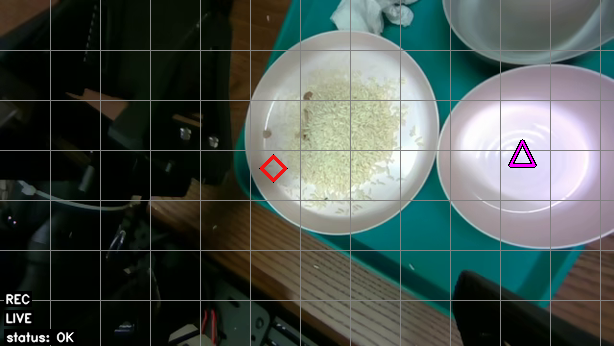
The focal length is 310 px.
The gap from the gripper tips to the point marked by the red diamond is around 9 inches.
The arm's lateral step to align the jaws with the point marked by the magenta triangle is 7 inches to the right.
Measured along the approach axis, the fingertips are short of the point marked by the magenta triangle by 6 inches.
